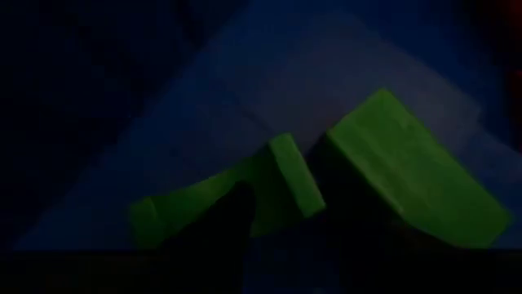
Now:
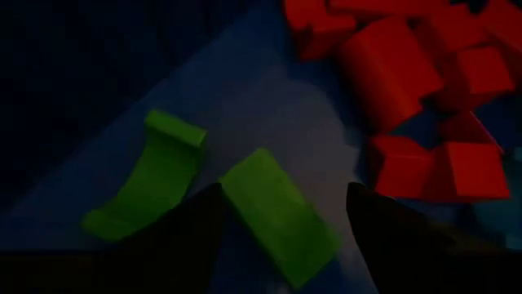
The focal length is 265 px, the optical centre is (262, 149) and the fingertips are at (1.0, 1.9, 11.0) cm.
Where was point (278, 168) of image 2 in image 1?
[406, 113]
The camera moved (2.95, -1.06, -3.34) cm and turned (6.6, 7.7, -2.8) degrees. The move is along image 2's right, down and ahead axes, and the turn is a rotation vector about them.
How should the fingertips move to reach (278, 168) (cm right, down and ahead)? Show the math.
Match in image 1: (406, 113)
Lens distortion: small
With the camera's turn undone = (406, 113) rotated by (-6.6, -7.7, 2.8) degrees = (363, 151)
Parallax in x = 363 - 278 = 85 px
Pixels from centre = 363 - 262 = 101 px
Depth = (focal length * move right - pixels from centre * move ahead) / parallax = (265 * 2.95 - 101 * (-3.34)) / 85 = (781.75 - (-337.34)) / 85 = 1119.09 / 85 = 13.2 cm
Right of the camera = (x - centre x) * depth / focal length = (278 - 262) * 13.2 / 265 = 0.8 cm
Down from the camera = (y - centre y) * depth / focal length = (168 - 149) * 13.2 / 265 = 0.9 cm
Offset = (right, down, depth) - fingertips = (0.8, 0.9, 13.2) - (1.0, 1.9, 11.0) = (-0.2, -1.0, 2.2) cm
If I closed now, would that point be between the fingertips? no
